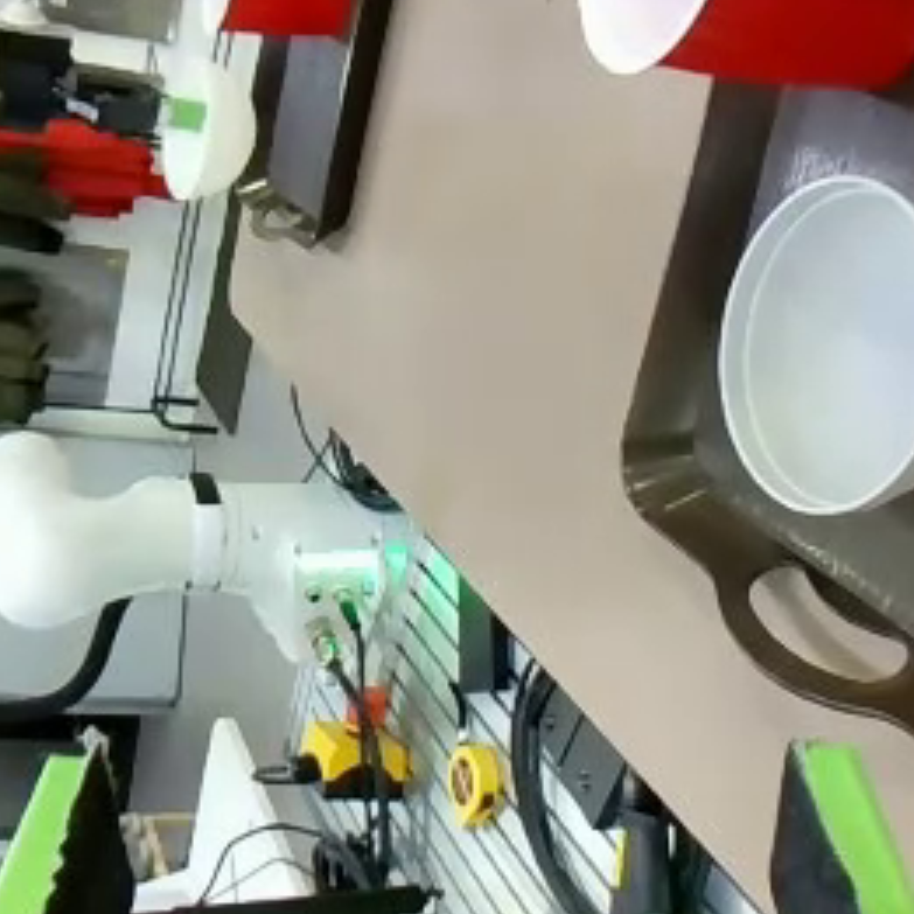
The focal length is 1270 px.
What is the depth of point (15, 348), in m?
4.399
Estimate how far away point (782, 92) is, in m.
0.518
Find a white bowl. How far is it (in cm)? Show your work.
Position in the image: (859, 313)
Opposite edges: (856, 180), (856, 509)
Span in the image = 509 - 180 = 329 px
Actual span: about 11.3 cm
Distance from the camera = focal length * actual span / span in the image = 1270 * 11.3 / 329 = 43.6 cm
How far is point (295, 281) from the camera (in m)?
1.138
